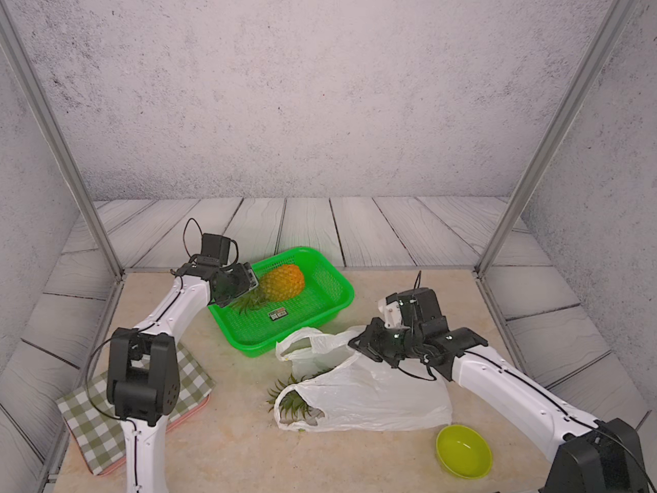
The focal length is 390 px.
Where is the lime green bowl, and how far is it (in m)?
(463, 452), 0.854 m
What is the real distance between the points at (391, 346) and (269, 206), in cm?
57.5
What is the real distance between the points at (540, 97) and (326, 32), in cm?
51.4
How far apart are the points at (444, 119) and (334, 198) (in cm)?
32.5
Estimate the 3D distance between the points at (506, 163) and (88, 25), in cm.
101.4
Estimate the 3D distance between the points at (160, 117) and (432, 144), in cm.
66.8
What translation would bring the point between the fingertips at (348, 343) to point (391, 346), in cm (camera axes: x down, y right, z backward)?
-0.7, 5.9, 11.8
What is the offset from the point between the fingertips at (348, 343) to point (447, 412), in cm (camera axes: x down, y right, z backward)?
15.8, 22.5, -2.4
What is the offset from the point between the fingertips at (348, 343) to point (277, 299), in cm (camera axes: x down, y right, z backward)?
-9.3, -15.8, -25.6
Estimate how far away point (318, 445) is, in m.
0.88
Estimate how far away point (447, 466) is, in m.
0.80
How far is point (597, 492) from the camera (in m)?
0.42
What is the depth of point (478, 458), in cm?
84.1
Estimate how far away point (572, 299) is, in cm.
89.6
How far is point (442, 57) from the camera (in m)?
0.82
